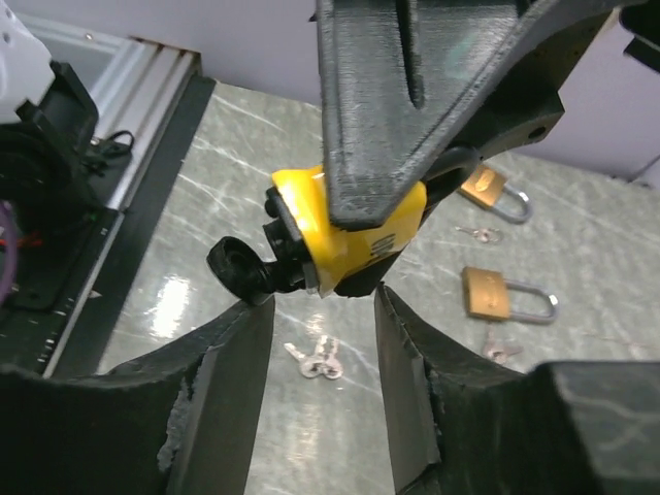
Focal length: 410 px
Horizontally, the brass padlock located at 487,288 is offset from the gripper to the right.
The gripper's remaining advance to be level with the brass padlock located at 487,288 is 16.9 cm.
